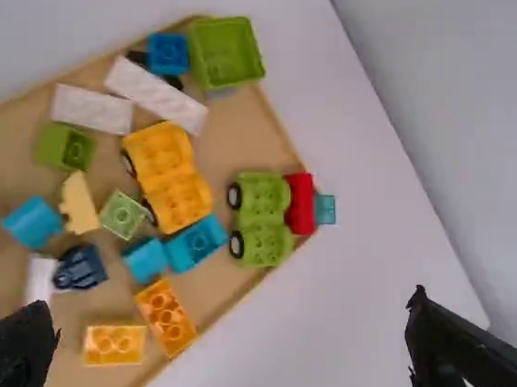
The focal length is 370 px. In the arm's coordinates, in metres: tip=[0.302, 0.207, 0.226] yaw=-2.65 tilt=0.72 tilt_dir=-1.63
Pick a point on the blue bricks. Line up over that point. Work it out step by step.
Blue bricks: pixel (196, 243)
Spot straight below the gripper: (111, 263)
Error right in the picture ≈ 0.074 m
Error up in the picture ≈ 0.018 m
Picture right, in the arm's axes = (cos(yaw), sin(yaw)) = (cos(-2.65), sin(-2.65)) = (-0.882, -0.472)
Picture up, in the arm's axes = (-sin(yaw), cos(yaw)) = (0.472, -0.882)
Move = error right * picture right + error up * picture up = 0.074 * (-0.882, -0.472) + 0.018 * (0.472, -0.882) = (-0.057, -0.051) m
New position = tip + move = (0.302, 0.207) + (-0.057, -0.051) = (0.245, 0.156) m
Distance to move = sqrt((-0.057)^2 + (-0.051)^2) = 0.076 m
Lined up already (within 0.02 m)? 0.076 >= 0.02, so no
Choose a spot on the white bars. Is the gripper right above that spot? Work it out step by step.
White bars: pixel (155, 95)
Spot straight below the gripper: (111, 263)
Error right in the picture ≈ 0.031 m
Error up in the picture ≈ 0.156 m
Picture right, in the arm's axes = (cos(yaw), sin(yaw)) = (cos(-2.65), sin(-2.65)) = (-0.882, -0.472)
Picture up, in the arm's axes = (-sin(yaw), cos(yaw)) = (0.472, -0.882)
Move = error right * picture right + error up * picture up = 0.031 * (-0.882, -0.472) + 0.156 * (0.472, -0.882) = (0.046, -0.152) m
New position = tip + move = (0.302, 0.207) + (0.046, -0.152) = (0.348, 0.055) m
Distance to move = sqrt(0.046^2 + (-0.152)^2) = 0.159 m
Lined up (within 0.02 m)? 0.159 >= 0.02, so no
